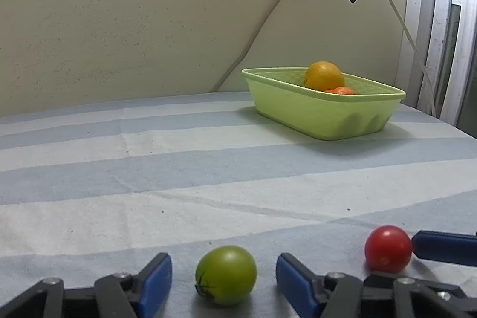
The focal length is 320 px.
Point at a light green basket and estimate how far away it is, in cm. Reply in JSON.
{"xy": [322, 109], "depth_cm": 29.8}
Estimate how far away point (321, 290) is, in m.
0.104
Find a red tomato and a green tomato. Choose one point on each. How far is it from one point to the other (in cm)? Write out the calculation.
Red tomato: at (388, 249), depth ≈ 15.8 cm
Green tomato: at (225, 274), depth ≈ 13.7 cm
Offset in the image plane ≈ 9.0 cm
Depth offset = 15.8 - 13.7 = 2.1 cm
Distance = √(offset in the image plane² + depth offset²) = √(9.0² + 2.1²) = 9.2 cm
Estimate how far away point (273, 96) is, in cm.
34.9
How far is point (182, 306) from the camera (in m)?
0.147
